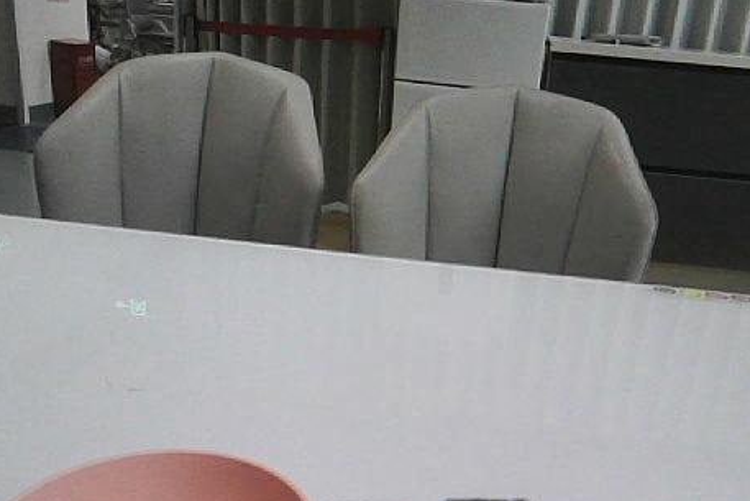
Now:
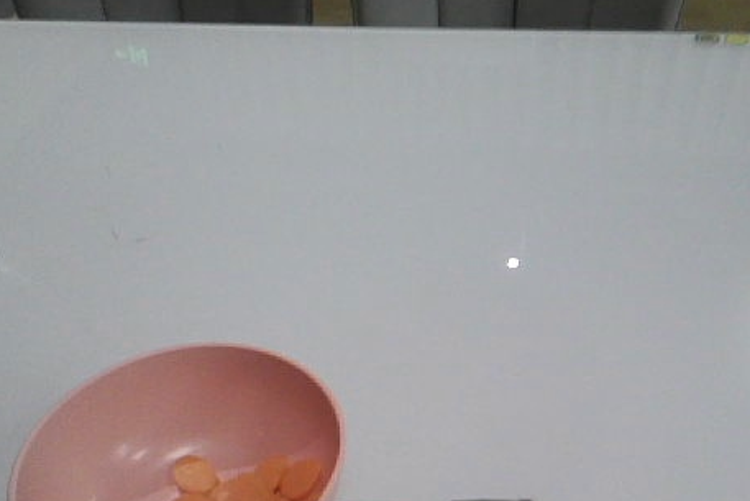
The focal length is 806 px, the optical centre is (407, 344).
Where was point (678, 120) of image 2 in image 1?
[640, 344]
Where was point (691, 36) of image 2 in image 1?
[651, 287]
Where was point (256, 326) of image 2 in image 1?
hidden
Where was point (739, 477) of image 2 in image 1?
out of view
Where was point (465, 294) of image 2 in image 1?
[439, 458]
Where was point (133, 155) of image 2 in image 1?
[137, 324]
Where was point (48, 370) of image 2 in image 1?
[19, 485]
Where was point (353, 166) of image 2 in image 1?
[341, 350]
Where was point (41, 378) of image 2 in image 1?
[11, 491]
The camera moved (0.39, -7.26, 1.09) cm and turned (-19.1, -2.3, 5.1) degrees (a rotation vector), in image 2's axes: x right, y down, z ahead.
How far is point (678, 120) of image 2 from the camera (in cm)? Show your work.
In image 1: (640, 344)
Lens distortion: small
With the camera's turn undone = (640, 344) rotated by (19.1, 2.3, -5.1) degrees = (678, 39)
Parallax in y = 39 − 120 = -81 px
Pixels from centre = 39 − 344 = -305 px
Depth = (focal length × move down − pixels from centre × move ahead) ÷ parallax = (806 × (-7.26) − (-305) × 1.09) ÷ (-81) = (-5851.56 − (-332.45)) ÷ (-81) = -5519.11 ÷ (-81) = 68.1 cm
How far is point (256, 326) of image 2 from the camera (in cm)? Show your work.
In image 1: hidden, so can't triangulate
Depth by eye ≈ 48.7 cm
